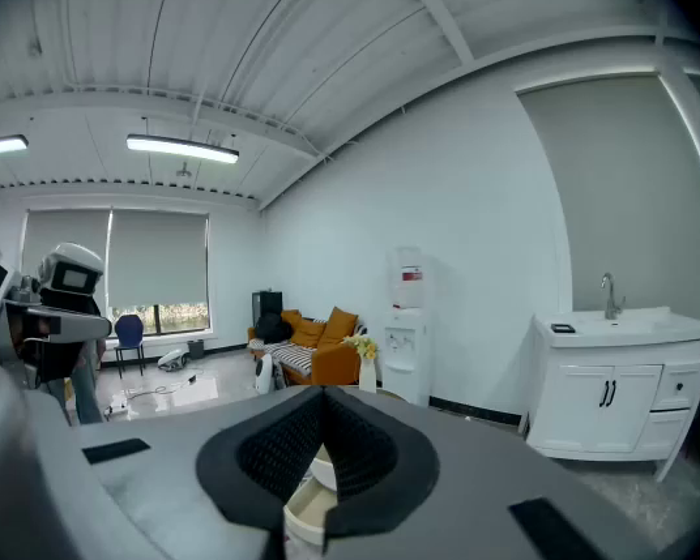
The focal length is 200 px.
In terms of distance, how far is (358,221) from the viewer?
80.10 inches

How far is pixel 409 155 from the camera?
1.606 metres

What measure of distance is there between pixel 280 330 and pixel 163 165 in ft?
9.405

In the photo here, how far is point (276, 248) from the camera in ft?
10.794

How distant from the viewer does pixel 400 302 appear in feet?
4.747

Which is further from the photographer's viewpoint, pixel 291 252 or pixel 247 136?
pixel 291 252

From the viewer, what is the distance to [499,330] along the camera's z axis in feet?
3.873

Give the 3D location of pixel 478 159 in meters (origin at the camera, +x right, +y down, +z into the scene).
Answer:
(0.960, -0.876, 1.226)

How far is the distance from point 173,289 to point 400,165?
3.701 metres

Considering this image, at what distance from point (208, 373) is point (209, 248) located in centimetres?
211.7

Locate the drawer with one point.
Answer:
[304,509]

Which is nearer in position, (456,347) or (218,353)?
(456,347)

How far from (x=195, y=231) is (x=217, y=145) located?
1.730 m

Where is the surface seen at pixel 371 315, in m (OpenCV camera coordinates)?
(0.214, 0.343, 1.925)

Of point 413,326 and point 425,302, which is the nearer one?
point 413,326

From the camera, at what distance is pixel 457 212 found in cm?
137.3

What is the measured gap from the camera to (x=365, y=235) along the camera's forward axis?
1978mm

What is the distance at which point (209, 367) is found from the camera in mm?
2233
